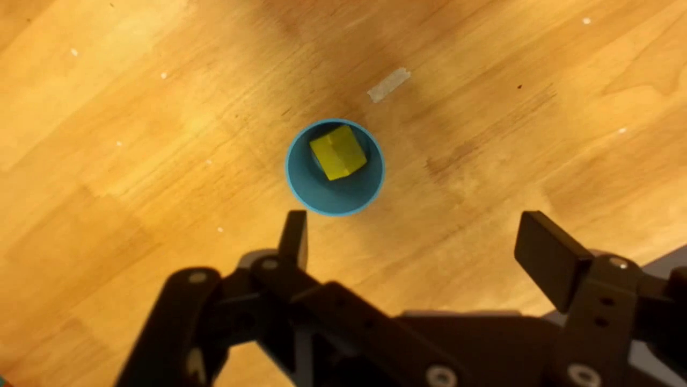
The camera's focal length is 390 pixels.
Prompt: What's the distance to the yellow cube at 339,153 from the camera position?
Response: 357 mm

Prompt: Camera distance of the spot at 509,285?
Response: 442 mm

Prompt: How far does the camera sit from the spot at 611,130?
Response: 387 mm

Prompt: Checking: how far is the spot at 452,174 from my camera right now?
Response: 407 mm

